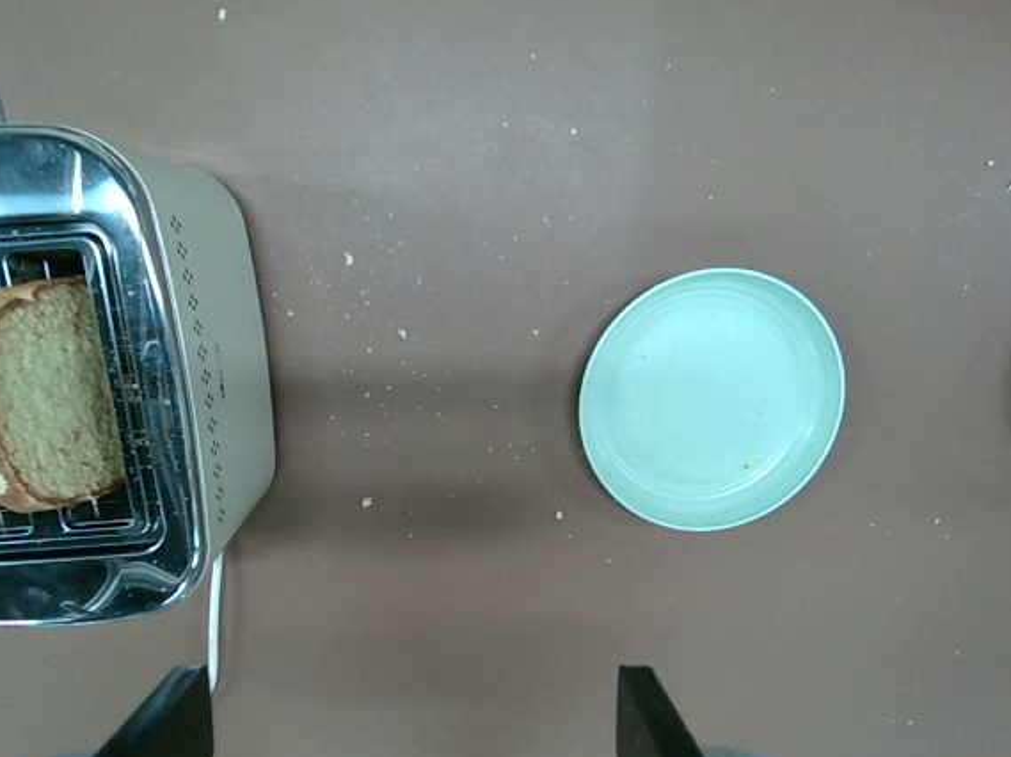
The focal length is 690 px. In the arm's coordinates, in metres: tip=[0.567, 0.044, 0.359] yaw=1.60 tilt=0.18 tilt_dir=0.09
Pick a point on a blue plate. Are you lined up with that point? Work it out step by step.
Blue plate: pixel (713, 386)
Where the gripper would land: (440, 374)
Gap right in the image ≈ 0.207 m
Gap up in the image ≈ -0.015 m
Image right, in the arm's axes = (cos(yaw), sin(yaw)) = (cos(1.60), sin(1.60)) = (-0.029, 1.000)
Image up, in the arm's axes = (-sin(yaw), cos(yaw)) = (-1.000, -0.029)
Move = gap right × image right + gap up × image up = 0.207 × (-0.029, 1.000) + (-0.015) × (-1.000, -0.029) = (0.009, 0.207) m
Target = tip + move = (0.567, 0.044) + (0.009, 0.207) = (0.576, 0.251) m
Length of the move = √(0.009² + 0.207²) = 0.207 m
Lined up (within 0.02 m)? 0.207 ≥ 0.02, so no
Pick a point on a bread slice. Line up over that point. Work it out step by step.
Bread slice: pixel (22, 368)
Where the gripper would land: (440, 374)
Gap right in the image ≈ -0.180 m
Gap up in the image ≈ 0.050 m
Image right, in the arm's axes = (cos(yaw), sin(yaw)) = (cos(1.60), sin(1.60)) = (-0.029, 1.000)
Image up, in the arm's axes = (-sin(yaw), cos(yaw)) = (-1.000, -0.029)
Move = gap right × image right + gap up × image up = -0.180 × (-0.029, 1.000) + 0.050 × (-1.000, -0.029) = (-0.045, -0.181) m
Target = tip + move = (0.567, 0.044) + (-0.045, -0.181) = (0.522, -0.137) m
Length of the move = √((-0.045)² + (-0.181)²) = 0.187 m
Lined up to begin with (within 0.02 m)? 0.187 ≥ 0.02, so no
